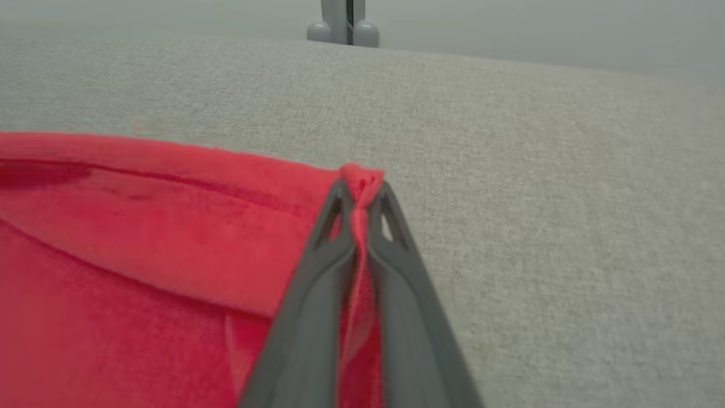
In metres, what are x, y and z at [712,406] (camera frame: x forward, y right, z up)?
(0.129, 0.115, -0.067)

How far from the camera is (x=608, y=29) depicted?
500 mm

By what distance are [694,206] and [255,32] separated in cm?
59.4

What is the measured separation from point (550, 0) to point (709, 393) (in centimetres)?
50.6

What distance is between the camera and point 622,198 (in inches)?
7.32

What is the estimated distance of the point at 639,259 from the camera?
165mm

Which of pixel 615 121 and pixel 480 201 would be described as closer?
pixel 480 201

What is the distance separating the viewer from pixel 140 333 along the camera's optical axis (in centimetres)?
13.7

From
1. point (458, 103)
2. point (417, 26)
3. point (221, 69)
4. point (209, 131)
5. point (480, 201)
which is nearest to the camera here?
point (480, 201)

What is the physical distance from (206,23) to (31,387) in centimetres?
60.6

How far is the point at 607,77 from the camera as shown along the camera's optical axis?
281mm

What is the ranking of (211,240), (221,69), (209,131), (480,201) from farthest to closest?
(221,69) → (209,131) → (480,201) → (211,240)

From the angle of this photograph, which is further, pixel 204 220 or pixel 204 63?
pixel 204 63

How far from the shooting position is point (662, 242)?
17.1 cm

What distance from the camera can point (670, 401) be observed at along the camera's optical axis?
13.0 centimetres

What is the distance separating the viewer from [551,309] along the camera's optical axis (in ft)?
0.491

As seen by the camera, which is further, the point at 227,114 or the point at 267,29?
the point at 267,29

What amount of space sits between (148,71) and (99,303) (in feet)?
0.577

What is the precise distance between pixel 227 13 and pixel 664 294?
633mm

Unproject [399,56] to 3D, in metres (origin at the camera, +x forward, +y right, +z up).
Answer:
(0.293, 0.028, 0.113)

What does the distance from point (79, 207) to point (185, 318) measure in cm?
6.8

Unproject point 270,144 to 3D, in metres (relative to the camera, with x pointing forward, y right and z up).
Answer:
(0.204, -0.048, 0.031)

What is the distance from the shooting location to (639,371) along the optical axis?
13.6cm
